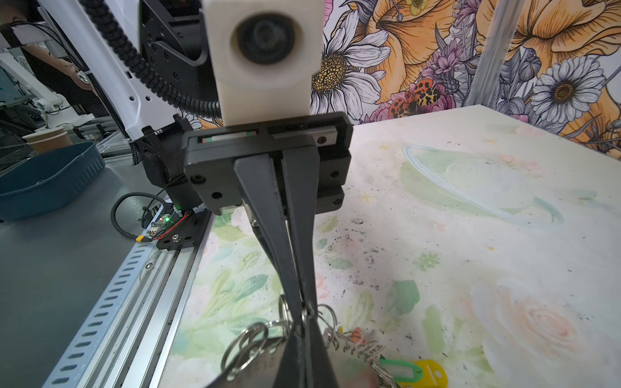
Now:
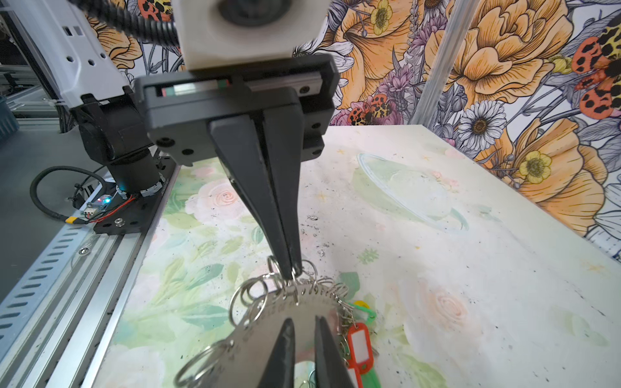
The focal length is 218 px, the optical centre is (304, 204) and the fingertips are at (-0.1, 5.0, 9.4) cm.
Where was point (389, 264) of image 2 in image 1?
[455, 270]
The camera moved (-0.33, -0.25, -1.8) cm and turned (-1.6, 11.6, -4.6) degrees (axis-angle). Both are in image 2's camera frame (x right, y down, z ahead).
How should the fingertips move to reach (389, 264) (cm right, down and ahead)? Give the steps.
Same point in image 1: (455, 270)
Lens distortion: small
Corrected for the turn = (455, 270) rotated by (1.6, -11.6, 4.6) degrees = (392, 266)
Parallax in x = 392 - 389 = 3 px, too small to triangulate
Depth by eye ≈ 31.1 cm
Right of the camera ≈ 12.2 cm
Down from the camera ≈ 8.0 cm
Offset = (right, down, depth) - fingertips = (12.2, 8.0, 31.1) - (-0.1, 5.0, 9.4) = (12.3, 3.0, 21.7) cm
Between the fingers? no
